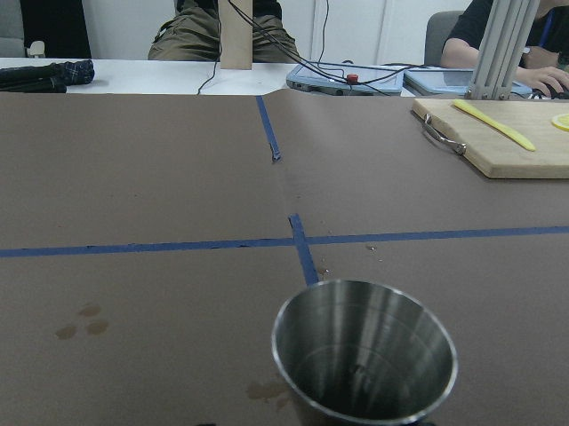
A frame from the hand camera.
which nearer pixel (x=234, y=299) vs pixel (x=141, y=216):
pixel (x=234, y=299)
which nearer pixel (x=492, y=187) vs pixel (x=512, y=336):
pixel (x=512, y=336)
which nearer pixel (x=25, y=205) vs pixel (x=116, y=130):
pixel (x=25, y=205)
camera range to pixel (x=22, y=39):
79.5 in
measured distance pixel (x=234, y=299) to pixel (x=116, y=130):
13.5 in
